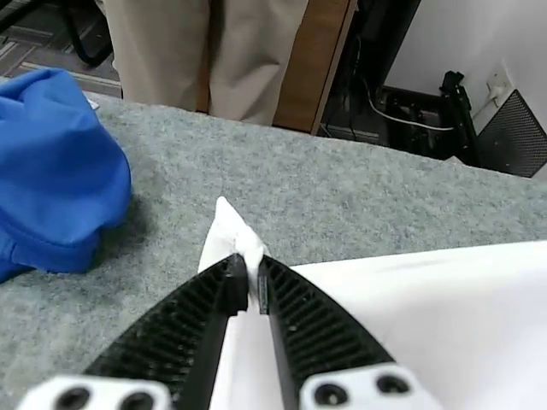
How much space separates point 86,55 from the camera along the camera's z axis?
3.807 feet

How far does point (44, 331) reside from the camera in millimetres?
214

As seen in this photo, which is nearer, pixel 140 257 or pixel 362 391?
pixel 362 391

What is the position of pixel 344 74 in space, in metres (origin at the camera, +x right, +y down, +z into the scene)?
(0.226, -0.355, 1.097)

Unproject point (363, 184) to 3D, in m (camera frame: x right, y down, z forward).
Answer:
(0.072, -0.012, 0.282)

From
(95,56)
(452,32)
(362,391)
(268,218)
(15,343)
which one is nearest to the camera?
(362,391)

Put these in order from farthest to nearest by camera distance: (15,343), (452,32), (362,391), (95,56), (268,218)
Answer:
(95,56), (452,32), (268,218), (15,343), (362,391)

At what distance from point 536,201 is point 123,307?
28.9cm

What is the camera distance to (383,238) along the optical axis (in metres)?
0.257

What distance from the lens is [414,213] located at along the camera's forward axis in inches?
10.66

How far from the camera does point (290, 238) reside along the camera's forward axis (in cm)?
25.3

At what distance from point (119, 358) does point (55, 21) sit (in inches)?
60.48

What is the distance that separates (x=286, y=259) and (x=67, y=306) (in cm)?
13.0

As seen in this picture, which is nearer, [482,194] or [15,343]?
[15,343]

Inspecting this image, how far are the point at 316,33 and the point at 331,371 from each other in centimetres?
74.7

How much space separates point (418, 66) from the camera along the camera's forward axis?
3.548ft

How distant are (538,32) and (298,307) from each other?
95.9 centimetres

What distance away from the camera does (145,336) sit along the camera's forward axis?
9.0 centimetres

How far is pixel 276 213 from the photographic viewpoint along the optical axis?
265 mm

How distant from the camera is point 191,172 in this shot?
11.13 inches

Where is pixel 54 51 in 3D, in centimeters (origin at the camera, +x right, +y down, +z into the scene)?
(-64.6, -46.2, 120.6)

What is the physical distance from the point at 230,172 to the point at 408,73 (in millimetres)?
984

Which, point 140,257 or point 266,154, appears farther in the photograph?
point 266,154
